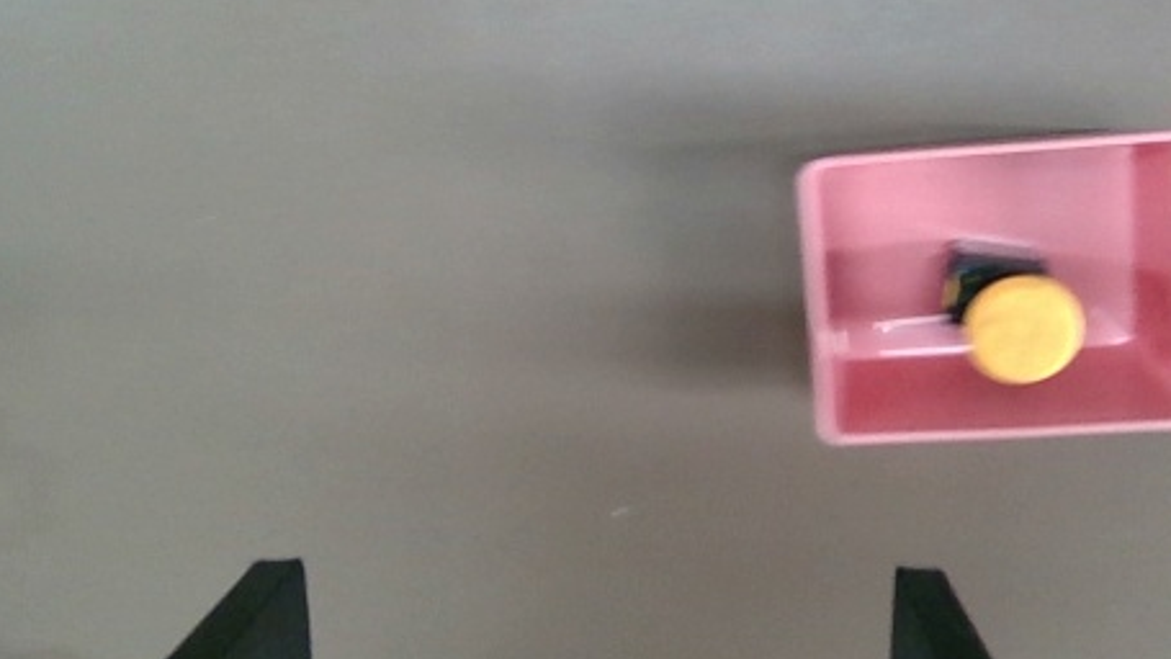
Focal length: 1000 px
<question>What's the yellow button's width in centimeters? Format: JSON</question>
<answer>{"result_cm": 4}</answer>
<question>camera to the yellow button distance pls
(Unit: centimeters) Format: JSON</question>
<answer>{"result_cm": 35}</answer>
